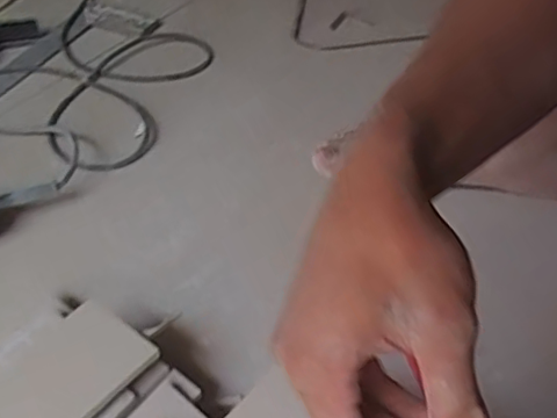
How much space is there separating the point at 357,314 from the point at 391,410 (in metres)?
0.091

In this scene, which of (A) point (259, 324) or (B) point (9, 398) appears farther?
(A) point (259, 324)

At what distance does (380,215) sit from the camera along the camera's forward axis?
29.0cm

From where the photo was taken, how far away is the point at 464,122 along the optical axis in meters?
0.336

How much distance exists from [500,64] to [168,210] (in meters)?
0.380

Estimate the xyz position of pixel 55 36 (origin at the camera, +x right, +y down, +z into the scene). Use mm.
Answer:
(-295, -228, 850)

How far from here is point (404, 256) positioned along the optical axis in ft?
0.926

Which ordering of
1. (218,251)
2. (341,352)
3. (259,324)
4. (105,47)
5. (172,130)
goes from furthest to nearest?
(105,47)
(172,130)
(218,251)
(259,324)
(341,352)

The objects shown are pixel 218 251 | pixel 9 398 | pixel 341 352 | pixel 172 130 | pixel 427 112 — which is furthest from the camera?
pixel 172 130

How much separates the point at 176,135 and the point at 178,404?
354mm

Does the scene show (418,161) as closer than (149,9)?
Yes

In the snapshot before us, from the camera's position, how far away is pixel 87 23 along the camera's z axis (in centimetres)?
87.5

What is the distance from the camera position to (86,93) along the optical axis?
2.513ft

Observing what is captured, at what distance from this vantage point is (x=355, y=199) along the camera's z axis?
296 mm

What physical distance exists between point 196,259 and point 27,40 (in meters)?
0.441

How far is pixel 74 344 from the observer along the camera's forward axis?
459 mm

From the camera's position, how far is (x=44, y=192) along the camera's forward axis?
2.054 ft

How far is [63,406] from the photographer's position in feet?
1.376

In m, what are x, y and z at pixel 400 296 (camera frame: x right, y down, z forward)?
(0.049, 0.036, 0.278)

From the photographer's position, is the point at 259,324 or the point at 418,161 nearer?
the point at 418,161

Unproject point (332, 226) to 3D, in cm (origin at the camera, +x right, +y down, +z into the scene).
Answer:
(2.3, 0.8, 29.7)

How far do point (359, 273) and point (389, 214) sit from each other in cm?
2.9

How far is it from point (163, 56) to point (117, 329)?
1.473 ft
